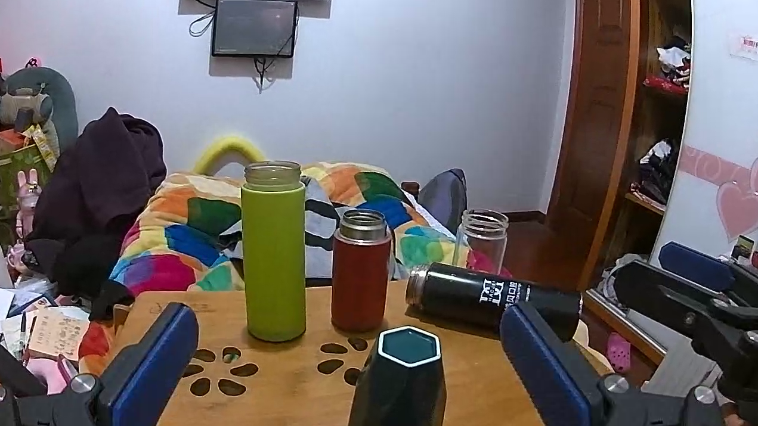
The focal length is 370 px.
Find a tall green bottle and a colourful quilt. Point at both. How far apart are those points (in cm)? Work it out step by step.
Tall green bottle: at (272, 194), depth ~ 31.9 cm
Colourful quilt: at (172, 248), depth ~ 71.4 cm
Gap in the image plane ~ 32.9 cm
Depth gap = 71.4 - 31.9 = 39.5 cm
Straight-line distance = sqrt(gap in the image plane**2 + depth gap**2) = sqrt(32.9**2 + 39.5**2) = 51.4 cm
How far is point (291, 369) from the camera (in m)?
0.322
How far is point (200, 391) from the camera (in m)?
0.274
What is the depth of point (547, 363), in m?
0.078
